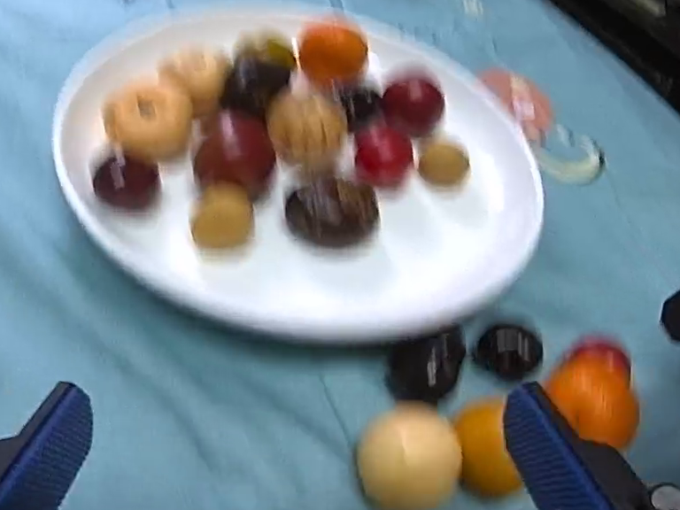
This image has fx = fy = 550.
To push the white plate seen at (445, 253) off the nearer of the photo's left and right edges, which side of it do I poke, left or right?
left
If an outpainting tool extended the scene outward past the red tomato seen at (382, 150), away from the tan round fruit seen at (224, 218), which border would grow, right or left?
right
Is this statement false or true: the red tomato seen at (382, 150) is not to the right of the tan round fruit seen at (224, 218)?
false
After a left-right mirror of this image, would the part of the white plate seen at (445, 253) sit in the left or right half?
left
